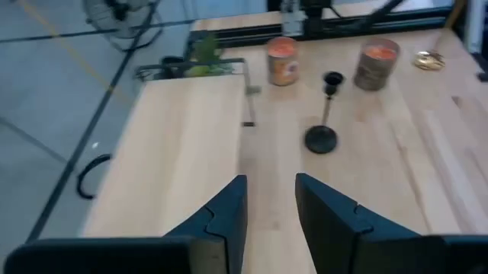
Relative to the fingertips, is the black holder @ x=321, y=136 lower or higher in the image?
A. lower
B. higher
B
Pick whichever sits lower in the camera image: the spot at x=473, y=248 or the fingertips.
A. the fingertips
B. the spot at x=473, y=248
B
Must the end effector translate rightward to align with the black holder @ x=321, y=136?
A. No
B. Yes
B
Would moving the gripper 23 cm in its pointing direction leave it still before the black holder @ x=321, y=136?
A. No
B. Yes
B
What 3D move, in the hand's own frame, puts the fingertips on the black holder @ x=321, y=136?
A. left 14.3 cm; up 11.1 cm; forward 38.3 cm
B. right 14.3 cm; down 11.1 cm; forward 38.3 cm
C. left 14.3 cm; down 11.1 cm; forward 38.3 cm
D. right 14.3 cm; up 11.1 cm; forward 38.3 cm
B
